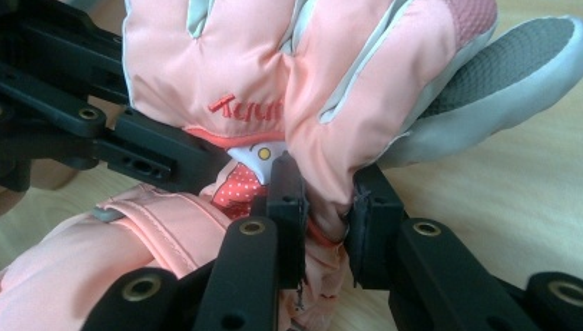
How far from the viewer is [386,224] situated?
72mm

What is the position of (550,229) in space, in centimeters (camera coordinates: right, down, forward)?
(11.8, 2.9, 14.1)

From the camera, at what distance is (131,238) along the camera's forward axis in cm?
8.3

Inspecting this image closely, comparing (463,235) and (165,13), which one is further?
(463,235)

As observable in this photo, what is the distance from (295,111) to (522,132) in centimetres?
14.4

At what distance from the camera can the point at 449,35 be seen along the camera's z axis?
7.1 centimetres

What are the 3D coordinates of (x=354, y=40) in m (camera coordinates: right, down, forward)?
(0.015, -0.030, 0.075)

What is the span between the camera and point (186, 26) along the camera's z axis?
82 millimetres

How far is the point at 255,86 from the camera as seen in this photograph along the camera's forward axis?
0.084 meters

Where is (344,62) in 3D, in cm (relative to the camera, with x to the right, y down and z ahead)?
(1.3, -2.5, 7.6)

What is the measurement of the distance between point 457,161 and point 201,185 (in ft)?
0.452

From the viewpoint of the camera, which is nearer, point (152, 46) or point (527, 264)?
point (152, 46)

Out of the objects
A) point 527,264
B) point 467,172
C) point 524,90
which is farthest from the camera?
point 467,172

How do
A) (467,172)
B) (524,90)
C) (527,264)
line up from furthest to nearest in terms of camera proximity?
(467,172), (527,264), (524,90)

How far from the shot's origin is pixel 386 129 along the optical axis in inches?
2.93

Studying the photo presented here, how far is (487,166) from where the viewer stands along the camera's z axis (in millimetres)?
162

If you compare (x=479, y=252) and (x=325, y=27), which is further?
(x=479, y=252)

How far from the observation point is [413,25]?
7.2cm

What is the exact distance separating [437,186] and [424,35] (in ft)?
0.375

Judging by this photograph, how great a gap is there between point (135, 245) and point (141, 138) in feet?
0.100

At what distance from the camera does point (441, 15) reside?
71mm

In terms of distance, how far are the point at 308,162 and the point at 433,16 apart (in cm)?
4.6

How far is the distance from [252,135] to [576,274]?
0.487 ft
